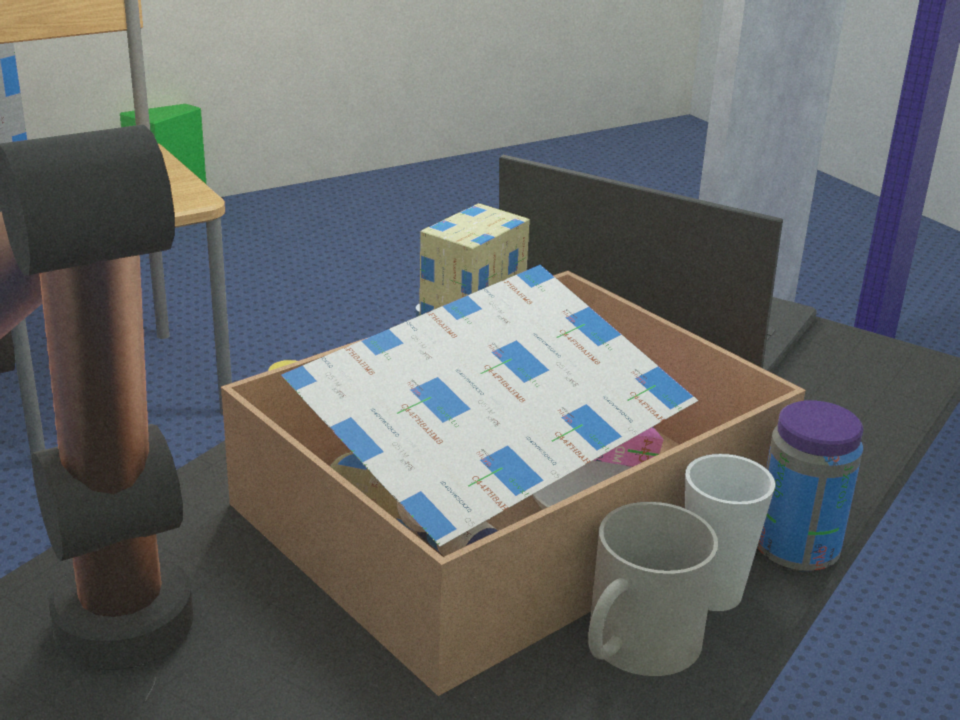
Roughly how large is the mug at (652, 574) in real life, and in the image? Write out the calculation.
Actual size ≈ 13.0 cm
Edge pixels: (639, 674), (663, 503)
Size in the image = √((663 - 639)² + (674 - 503)²) = 173 px
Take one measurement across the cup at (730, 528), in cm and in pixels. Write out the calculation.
Actual size ≈ 12.3 cm
Edge pixels: (730, 455), (730, 608)
Size in the image = 608 - 455 = 153 px
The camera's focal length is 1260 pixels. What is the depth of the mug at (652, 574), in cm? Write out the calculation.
Depth = focal length · actual size / size in the image = 1260 · 13.0 / 173 = 94.7 cm
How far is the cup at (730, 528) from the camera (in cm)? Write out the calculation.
Depth = focal length · actual size / size in the image = 1260 · 12.3 / 153 = 101.3 cm
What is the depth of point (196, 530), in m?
1.082
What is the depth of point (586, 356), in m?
1.127
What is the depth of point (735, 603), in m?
1.016
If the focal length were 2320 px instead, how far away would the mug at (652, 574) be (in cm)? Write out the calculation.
Depth = focal length · actual size / size in the image = 2320 · 13.0 / 173 = 174.3 cm
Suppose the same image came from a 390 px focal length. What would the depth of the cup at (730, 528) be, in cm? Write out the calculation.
Depth = focal length · actual size / size in the image = 390 · 12.3 / 153 = 31.4 cm
